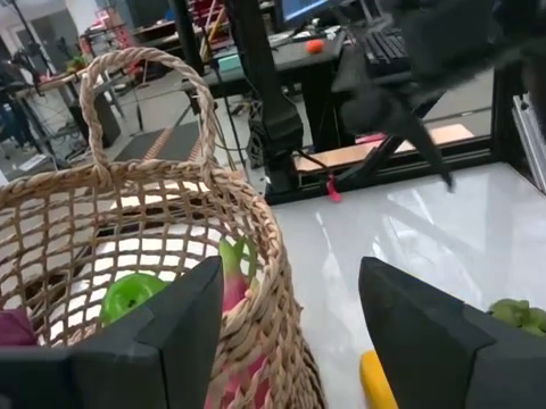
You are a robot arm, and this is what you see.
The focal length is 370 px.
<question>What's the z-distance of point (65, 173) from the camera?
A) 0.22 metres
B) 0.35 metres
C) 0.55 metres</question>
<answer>B</answer>
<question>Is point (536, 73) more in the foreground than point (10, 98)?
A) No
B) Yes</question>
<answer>B</answer>
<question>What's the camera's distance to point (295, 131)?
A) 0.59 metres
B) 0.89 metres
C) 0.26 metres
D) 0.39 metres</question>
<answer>A</answer>
